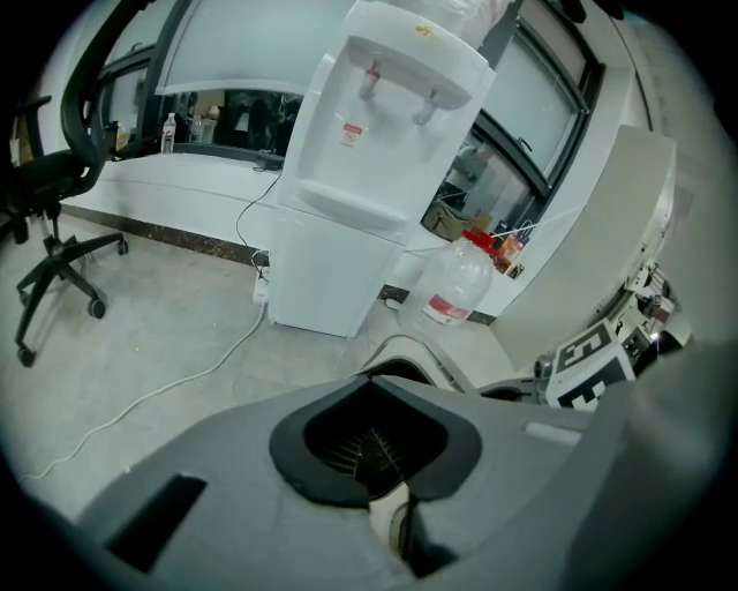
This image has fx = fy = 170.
Find the depth of the point at [501, 321]. In inches, please.
42.5
i need the depth for the point at [224, 319]
In inches, please.
18.6
When you look at this picture and think about how far things are from the camera, which would you say is nearer, the point at [275, 222] or the point at [303, 147]?
point at [303, 147]
which one is more distant the point at [489, 292] or the point at [400, 281]
point at [489, 292]
Compute the depth of the point at [526, 241] in camera coordinates. In inches, please.
32.7
